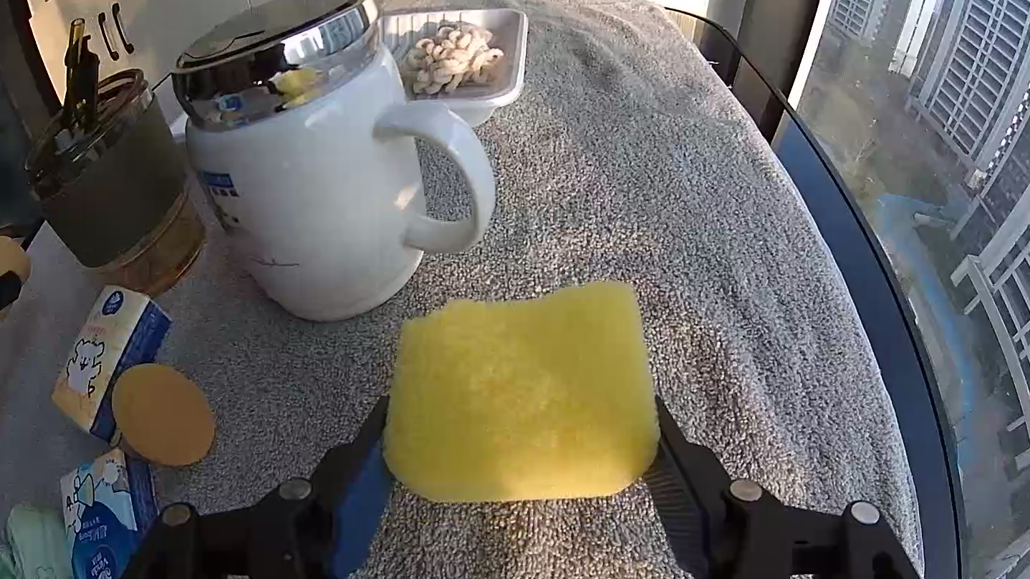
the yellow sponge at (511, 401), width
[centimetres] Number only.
6.4
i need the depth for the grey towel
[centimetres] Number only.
23.9
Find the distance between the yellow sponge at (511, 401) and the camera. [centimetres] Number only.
10.0
